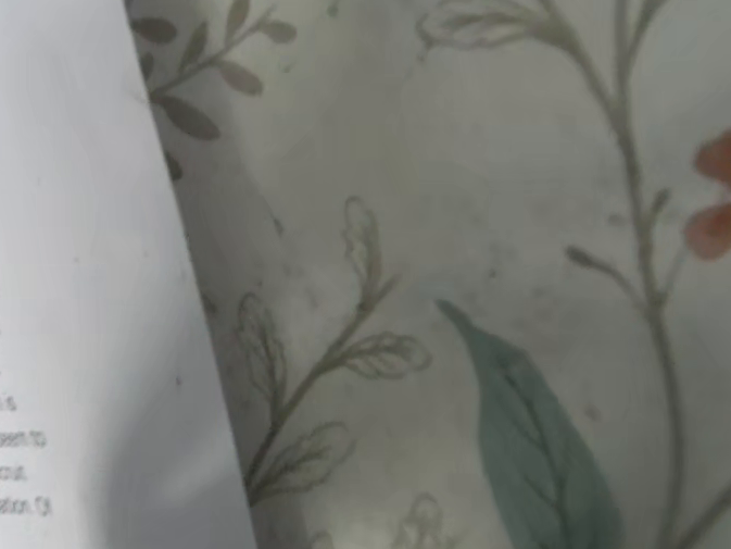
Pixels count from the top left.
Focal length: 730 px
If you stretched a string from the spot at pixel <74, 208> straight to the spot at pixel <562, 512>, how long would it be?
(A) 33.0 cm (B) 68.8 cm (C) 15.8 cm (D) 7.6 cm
D
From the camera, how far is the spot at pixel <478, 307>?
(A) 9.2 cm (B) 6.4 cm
A
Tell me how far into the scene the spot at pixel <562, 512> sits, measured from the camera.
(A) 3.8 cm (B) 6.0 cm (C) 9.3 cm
C
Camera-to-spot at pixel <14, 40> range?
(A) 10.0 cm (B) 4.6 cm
A
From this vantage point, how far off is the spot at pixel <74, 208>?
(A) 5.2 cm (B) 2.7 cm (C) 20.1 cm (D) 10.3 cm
D
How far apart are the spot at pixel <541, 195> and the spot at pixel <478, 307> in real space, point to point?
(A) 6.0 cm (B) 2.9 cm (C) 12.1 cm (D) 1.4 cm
D
